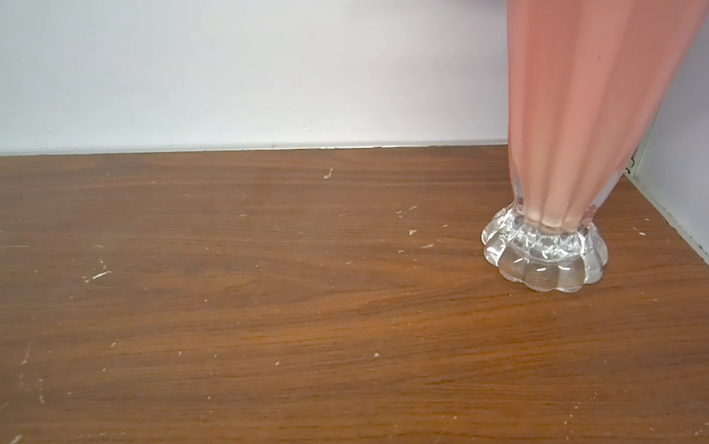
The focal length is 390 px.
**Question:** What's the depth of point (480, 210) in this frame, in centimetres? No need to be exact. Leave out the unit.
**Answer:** 35

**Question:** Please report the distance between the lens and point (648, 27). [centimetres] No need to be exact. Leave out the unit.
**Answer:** 17

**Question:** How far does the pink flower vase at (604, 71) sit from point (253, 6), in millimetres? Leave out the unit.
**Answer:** 334

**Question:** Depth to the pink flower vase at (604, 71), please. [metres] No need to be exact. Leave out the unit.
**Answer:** 0.18

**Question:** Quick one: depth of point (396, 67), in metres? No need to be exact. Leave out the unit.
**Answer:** 0.42

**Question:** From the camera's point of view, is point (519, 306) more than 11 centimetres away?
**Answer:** yes

